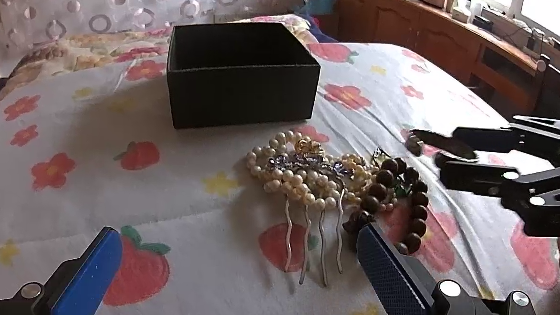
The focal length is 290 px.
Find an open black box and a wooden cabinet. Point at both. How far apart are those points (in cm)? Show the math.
Open black box: at (241, 78), depth ~ 23.0 cm
Wooden cabinet: at (431, 25), depth ~ 115.8 cm
Difference across the image ~ 110.7 cm
Depth difference = 115.8 - 23.0 = 92.8 cm
Distance = sqrt(difference across the image**2 + depth difference**2) = sqrt(110.7**2 + 92.8**2) = 144.5 cm
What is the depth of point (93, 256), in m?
0.09
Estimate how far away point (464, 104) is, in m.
0.32
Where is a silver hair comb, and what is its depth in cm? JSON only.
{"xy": [323, 240], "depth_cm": 17.0}
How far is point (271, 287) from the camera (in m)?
0.15
